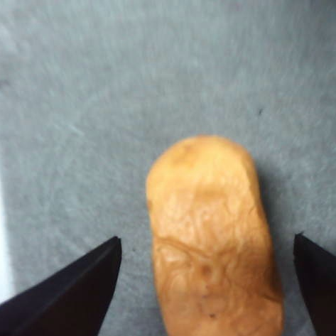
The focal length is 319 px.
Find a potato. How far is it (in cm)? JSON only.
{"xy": [213, 241], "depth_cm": 10.6}
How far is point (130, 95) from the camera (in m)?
0.18
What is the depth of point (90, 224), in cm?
16.3
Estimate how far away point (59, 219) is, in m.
0.16
